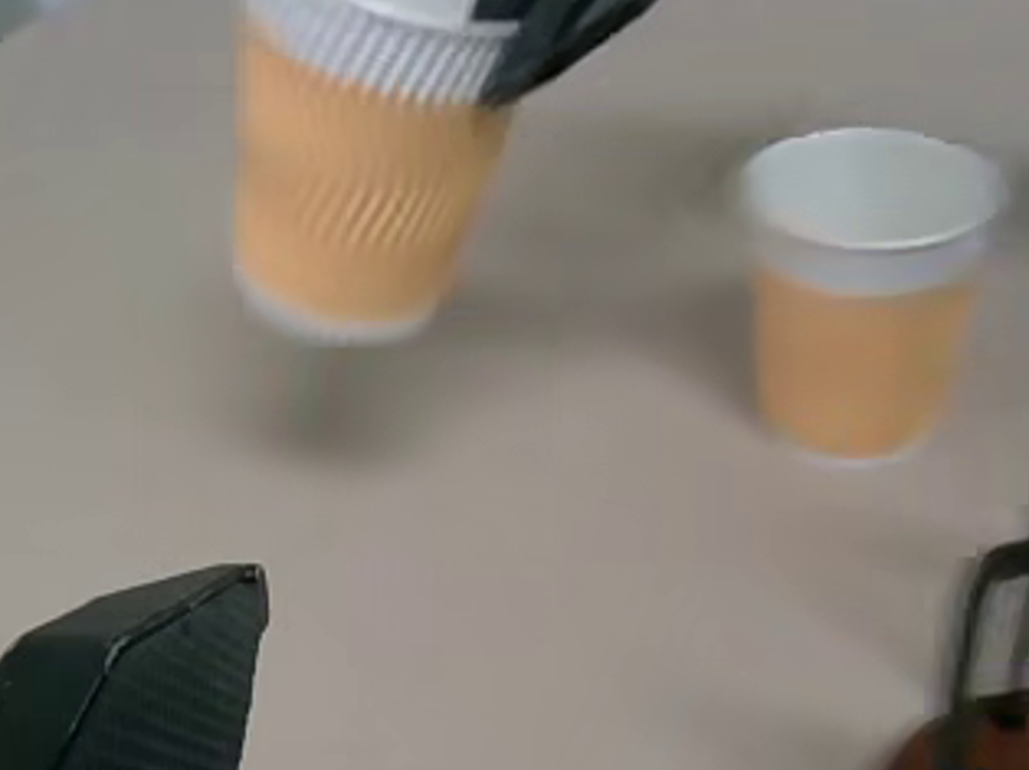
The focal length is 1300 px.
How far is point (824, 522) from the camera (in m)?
0.378
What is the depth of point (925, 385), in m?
0.375
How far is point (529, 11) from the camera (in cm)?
27.4
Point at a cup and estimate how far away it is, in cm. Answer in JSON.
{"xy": [853, 257], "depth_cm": 33.8}
